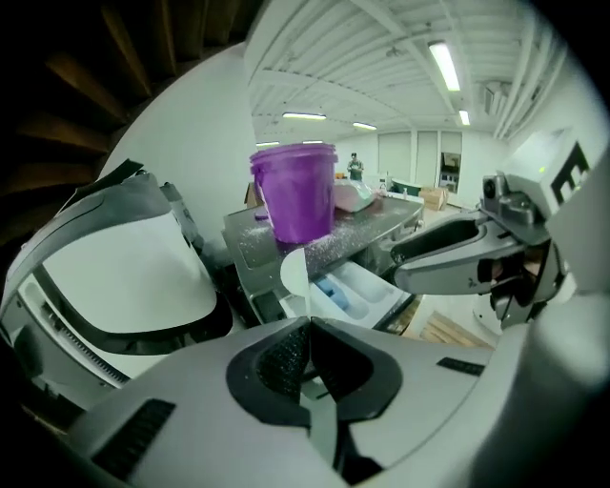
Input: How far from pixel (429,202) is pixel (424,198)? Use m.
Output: 0.18m
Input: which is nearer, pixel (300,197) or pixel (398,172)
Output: Pixel (300,197)
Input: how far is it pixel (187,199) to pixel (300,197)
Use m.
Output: 1.44m
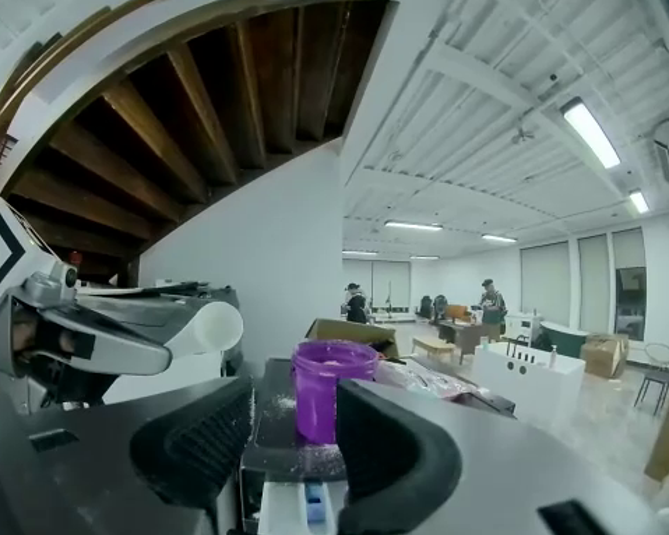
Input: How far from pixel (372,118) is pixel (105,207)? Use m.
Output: 1.93m
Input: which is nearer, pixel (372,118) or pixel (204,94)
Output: Pixel (204,94)
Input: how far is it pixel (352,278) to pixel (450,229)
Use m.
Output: 2.38m
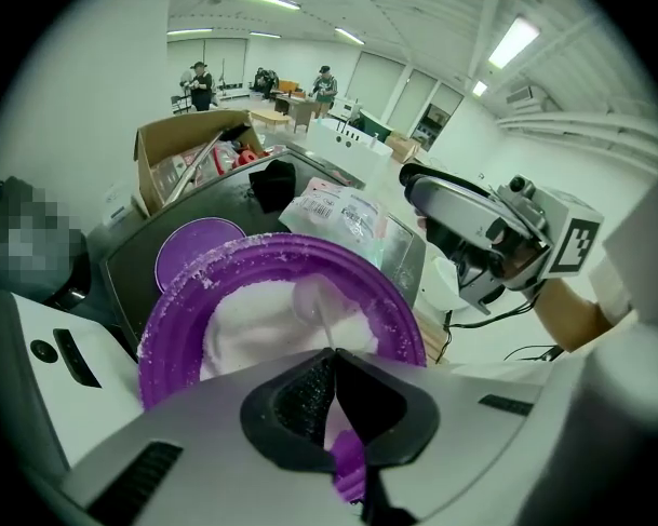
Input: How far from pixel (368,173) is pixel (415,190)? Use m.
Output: 2.89m
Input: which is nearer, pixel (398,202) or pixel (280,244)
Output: Pixel (280,244)
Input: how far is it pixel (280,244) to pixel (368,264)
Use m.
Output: 0.06m
